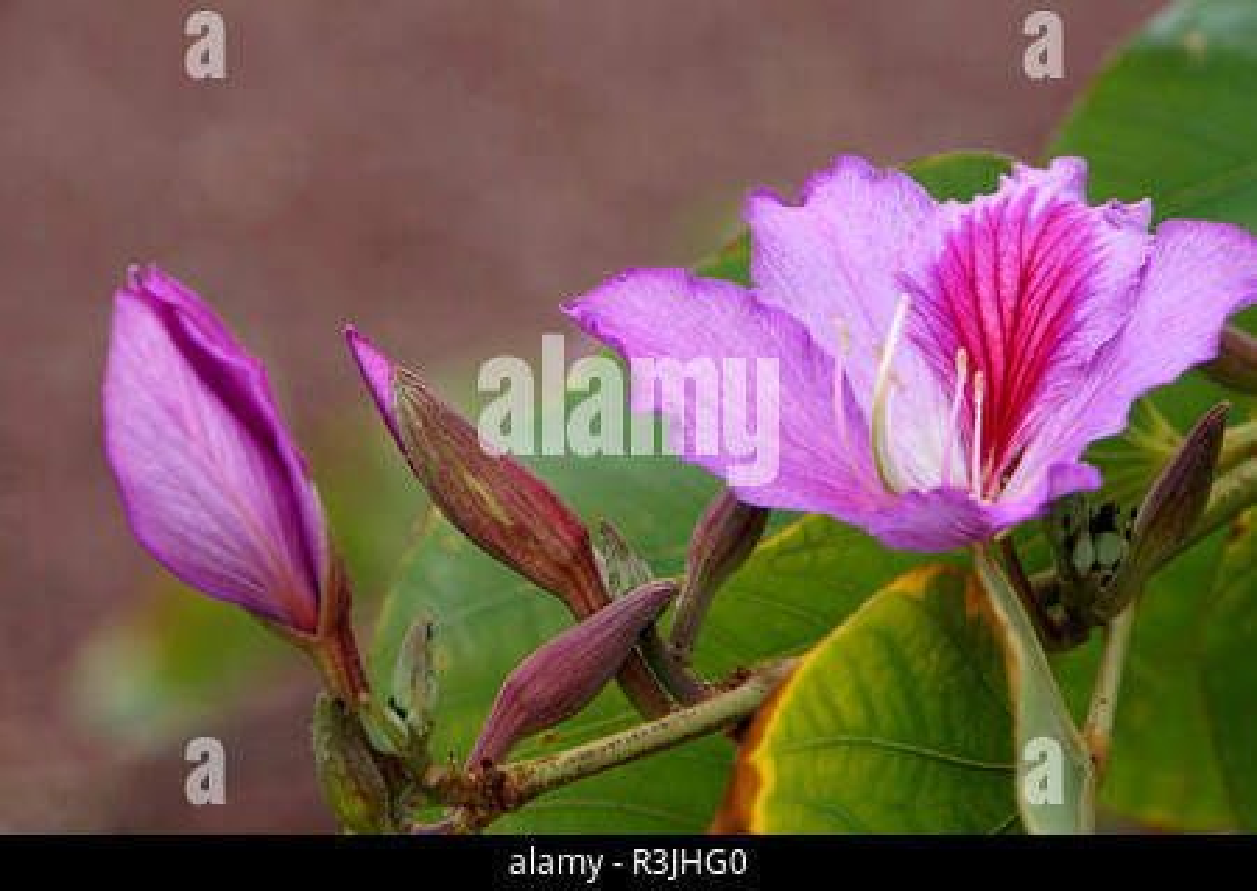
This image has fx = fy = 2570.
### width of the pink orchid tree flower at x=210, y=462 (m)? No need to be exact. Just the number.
0.02

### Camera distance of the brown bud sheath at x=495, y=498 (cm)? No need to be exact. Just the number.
35

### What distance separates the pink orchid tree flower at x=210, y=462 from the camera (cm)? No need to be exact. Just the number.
33

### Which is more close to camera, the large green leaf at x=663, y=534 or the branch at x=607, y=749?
branch

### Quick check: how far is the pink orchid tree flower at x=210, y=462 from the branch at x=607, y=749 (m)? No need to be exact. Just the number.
0.06

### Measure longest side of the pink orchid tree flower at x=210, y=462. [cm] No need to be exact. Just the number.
5

